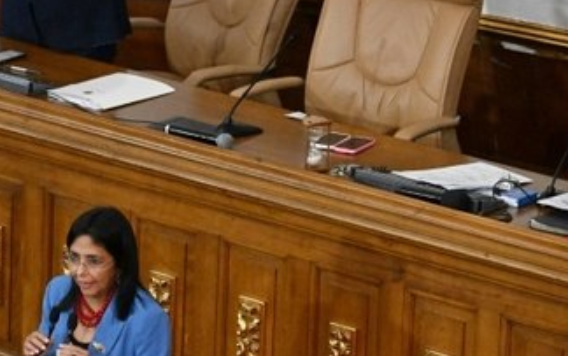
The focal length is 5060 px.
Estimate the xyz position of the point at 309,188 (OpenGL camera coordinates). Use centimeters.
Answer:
(6, -2, -1158)

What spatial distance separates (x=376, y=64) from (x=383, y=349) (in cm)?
350

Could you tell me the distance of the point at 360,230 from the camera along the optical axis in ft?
37.6

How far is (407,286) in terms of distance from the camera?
11.4m

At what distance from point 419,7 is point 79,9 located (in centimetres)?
101

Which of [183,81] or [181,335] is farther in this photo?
[183,81]

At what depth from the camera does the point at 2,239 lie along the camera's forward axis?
41.5 feet

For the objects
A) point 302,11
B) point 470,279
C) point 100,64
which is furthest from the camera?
point 302,11

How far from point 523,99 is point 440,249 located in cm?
449

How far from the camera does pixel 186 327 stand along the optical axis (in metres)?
12.1

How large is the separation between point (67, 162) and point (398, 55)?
8.82 feet

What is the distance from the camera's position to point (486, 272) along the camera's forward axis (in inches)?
438

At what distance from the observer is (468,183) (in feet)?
38.9

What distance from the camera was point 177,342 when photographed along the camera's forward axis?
479 inches

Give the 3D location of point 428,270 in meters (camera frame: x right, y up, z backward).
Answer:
(0.32, -0.21, -11.30)

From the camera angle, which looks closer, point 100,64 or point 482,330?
point 482,330

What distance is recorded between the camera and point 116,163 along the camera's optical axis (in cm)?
1215

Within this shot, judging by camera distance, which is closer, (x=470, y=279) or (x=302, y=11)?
(x=470, y=279)

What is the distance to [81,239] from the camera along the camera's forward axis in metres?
10.1

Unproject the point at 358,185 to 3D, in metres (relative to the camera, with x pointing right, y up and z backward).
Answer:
(0.17, -0.02, -11.50)

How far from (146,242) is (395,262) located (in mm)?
966

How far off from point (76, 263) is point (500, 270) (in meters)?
1.30

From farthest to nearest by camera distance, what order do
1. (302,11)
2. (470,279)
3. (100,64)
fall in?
(302,11) > (100,64) > (470,279)
